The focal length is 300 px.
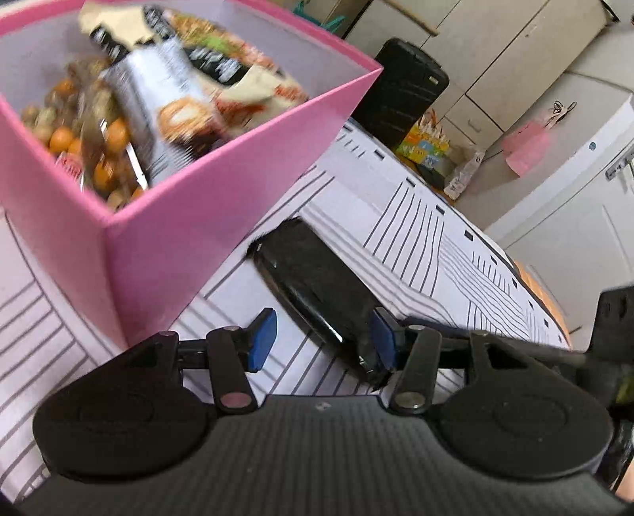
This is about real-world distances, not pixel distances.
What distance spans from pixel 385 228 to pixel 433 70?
123.8cm

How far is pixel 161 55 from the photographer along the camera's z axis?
0.101 meters

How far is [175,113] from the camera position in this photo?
9.0 cm

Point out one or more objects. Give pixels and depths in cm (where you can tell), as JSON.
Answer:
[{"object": "bed cover", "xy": [416, 222], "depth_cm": 29.6}, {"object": "tall black case", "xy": [400, 87], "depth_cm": 121.0}, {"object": "pink box", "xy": [190, 222]}]

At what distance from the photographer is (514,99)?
124.6cm

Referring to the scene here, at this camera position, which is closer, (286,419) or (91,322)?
(286,419)

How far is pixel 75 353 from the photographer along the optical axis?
89 mm

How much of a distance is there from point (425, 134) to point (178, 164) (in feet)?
5.274

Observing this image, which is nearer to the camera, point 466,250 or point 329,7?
point 466,250

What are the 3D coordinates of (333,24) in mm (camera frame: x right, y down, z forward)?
(61, -1046, 1097)

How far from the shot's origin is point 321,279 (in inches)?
6.78

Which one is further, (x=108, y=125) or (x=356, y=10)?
(x=356, y=10)

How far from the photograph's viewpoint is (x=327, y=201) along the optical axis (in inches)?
9.30

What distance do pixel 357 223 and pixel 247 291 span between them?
119 mm

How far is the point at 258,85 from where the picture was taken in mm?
136

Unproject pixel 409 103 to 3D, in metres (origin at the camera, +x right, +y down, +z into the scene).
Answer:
(0.421, -0.689, 1.255)

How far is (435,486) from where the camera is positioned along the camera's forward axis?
36 mm

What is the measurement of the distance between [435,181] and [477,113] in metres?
0.478
